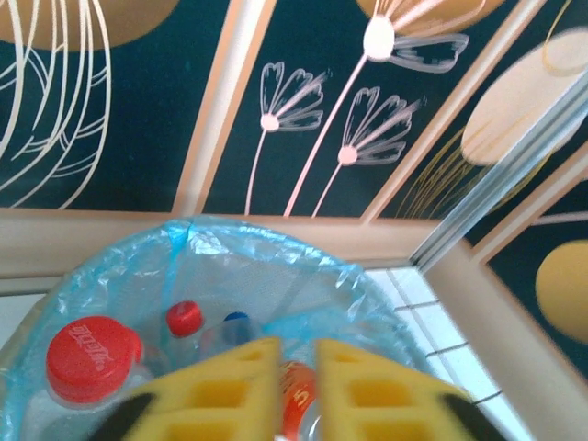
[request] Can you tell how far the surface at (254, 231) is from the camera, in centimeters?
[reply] 30.2cm
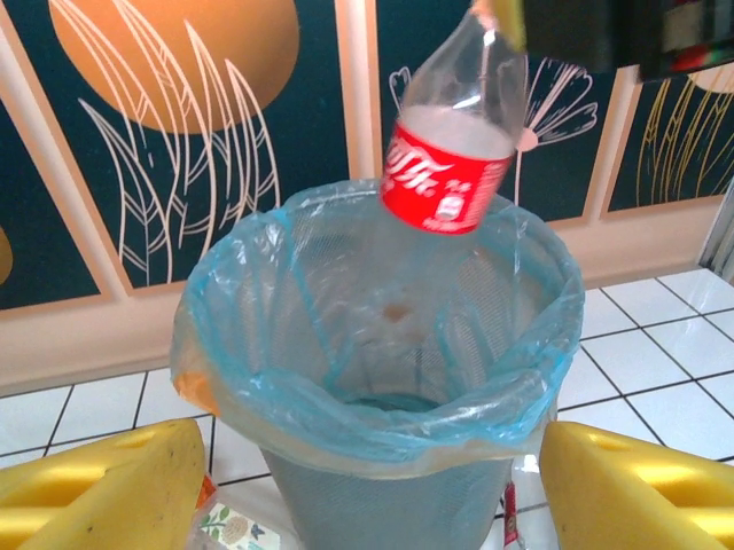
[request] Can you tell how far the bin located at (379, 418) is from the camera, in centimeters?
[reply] 21.0cm
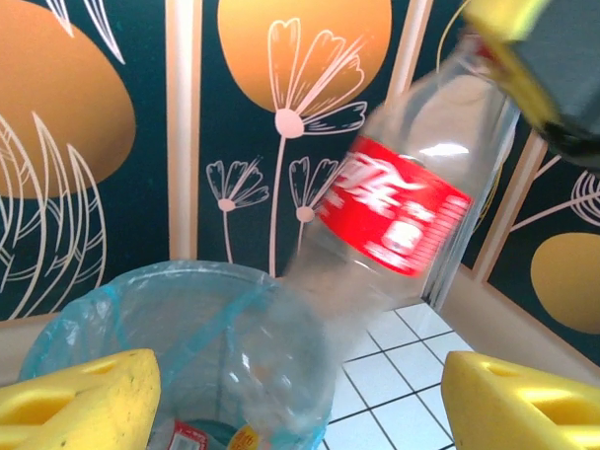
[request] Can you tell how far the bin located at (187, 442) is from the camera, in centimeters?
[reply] 43.5cm
